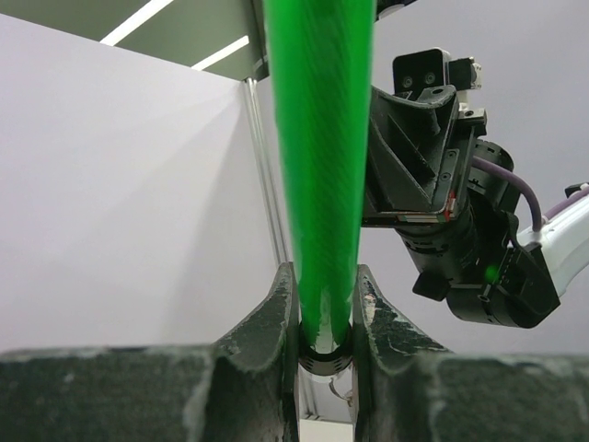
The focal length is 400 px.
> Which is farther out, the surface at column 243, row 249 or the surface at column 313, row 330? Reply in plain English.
The surface at column 243, row 249 sits farther back.
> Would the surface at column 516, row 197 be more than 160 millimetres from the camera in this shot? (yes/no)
yes
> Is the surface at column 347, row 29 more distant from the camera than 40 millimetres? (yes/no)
yes
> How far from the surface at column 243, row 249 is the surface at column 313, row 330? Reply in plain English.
The distance is about 936 millimetres.
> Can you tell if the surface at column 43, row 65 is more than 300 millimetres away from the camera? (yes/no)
yes
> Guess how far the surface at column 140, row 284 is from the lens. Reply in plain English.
Around 807 millimetres.
